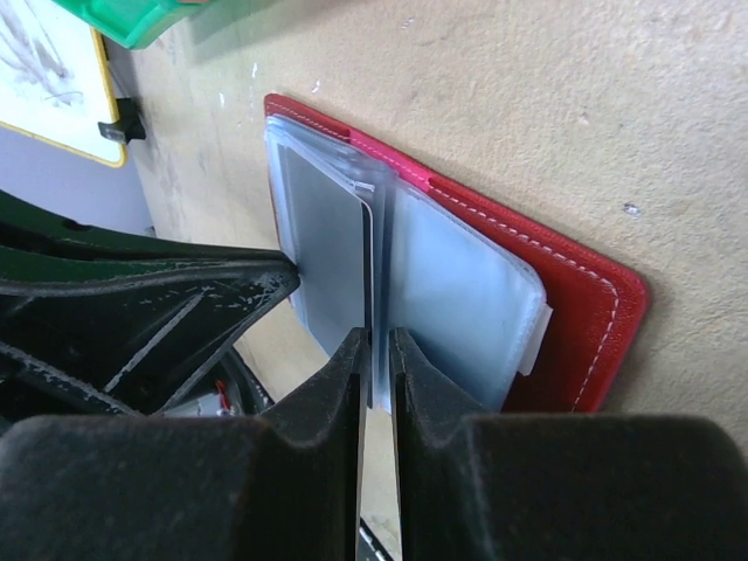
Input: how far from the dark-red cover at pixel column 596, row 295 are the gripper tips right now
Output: 7.4 centimetres.
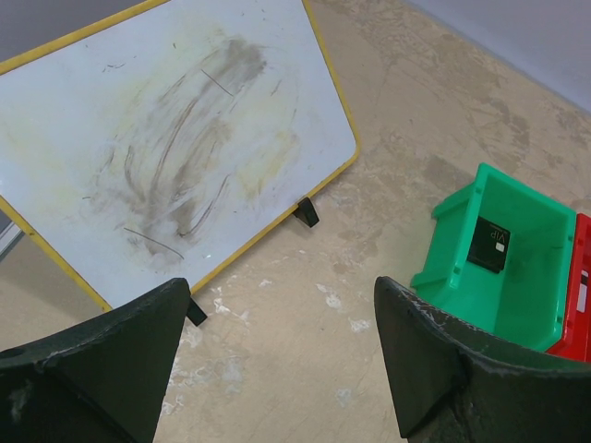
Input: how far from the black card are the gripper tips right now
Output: 36.3 centimetres.
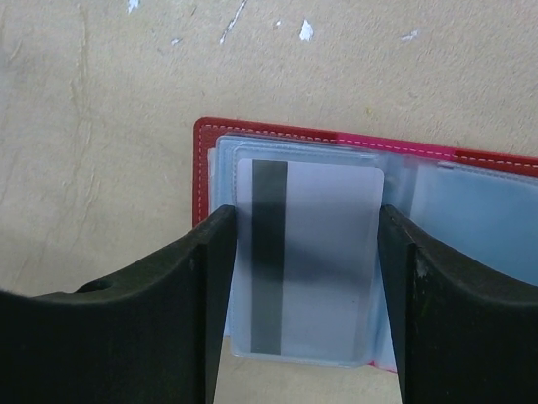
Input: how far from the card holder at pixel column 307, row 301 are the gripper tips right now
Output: 3.7 centimetres.
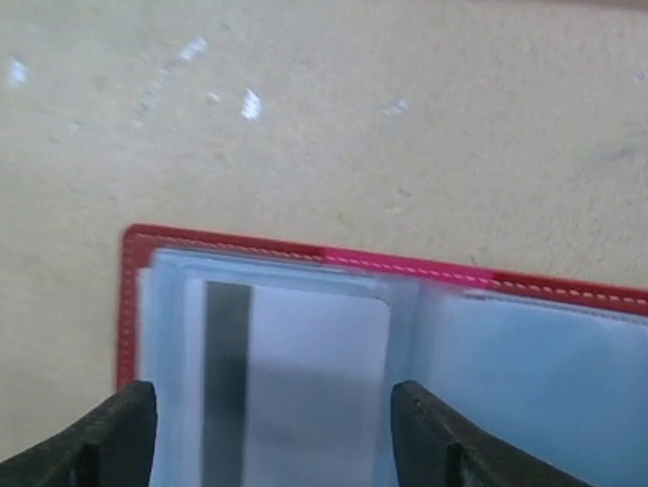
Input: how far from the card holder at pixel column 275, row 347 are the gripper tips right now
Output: 2.0 centimetres.
